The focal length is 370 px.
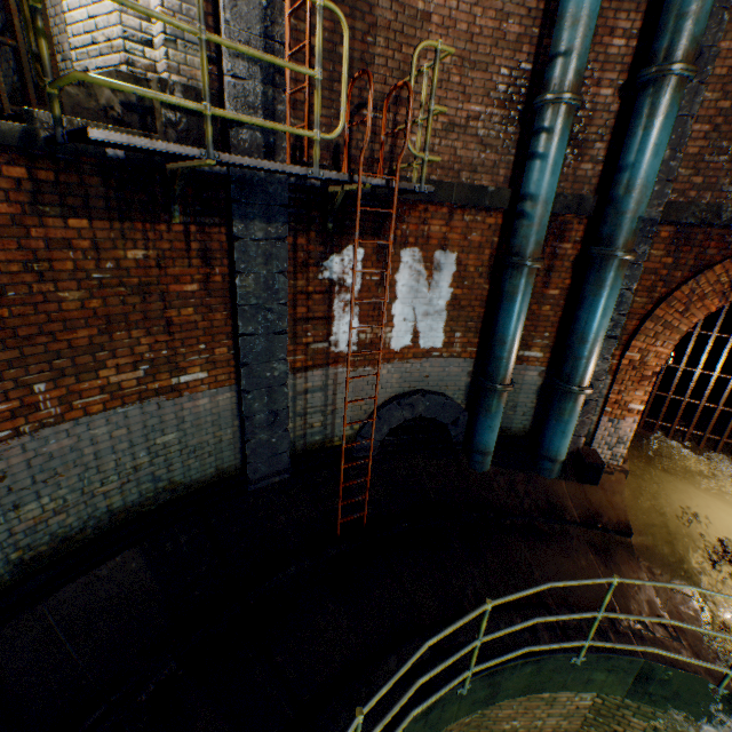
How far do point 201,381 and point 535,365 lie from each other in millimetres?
5476

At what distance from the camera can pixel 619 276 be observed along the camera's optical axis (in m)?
5.36

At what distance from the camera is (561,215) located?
5652 millimetres

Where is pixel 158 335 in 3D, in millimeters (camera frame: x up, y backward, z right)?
(341, -4117, -2335)

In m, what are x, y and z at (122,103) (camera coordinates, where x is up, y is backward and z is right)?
(2.33, -3.25, -2.16)

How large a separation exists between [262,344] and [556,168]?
4.57 m

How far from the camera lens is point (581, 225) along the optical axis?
5699mm

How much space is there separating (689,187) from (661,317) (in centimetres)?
189

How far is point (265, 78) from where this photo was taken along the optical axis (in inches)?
150

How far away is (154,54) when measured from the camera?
3.38 meters

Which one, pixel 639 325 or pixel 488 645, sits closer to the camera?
pixel 488 645

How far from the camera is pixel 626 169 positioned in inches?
195

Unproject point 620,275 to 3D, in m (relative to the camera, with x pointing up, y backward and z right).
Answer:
(1.33, -5.35, 3.72)

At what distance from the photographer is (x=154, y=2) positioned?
3.23 m

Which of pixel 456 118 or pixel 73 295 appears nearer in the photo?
pixel 73 295

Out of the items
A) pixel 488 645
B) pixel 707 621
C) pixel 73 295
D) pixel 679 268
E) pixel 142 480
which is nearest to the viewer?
pixel 73 295

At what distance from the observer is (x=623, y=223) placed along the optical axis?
510 cm

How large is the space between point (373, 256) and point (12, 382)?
4250 millimetres

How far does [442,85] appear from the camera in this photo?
481cm

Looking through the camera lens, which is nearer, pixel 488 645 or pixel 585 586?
pixel 488 645

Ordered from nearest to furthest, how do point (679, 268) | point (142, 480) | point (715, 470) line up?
point (142, 480) < point (679, 268) < point (715, 470)

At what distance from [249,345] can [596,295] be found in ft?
16.7

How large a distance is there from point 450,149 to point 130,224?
13.6 feet
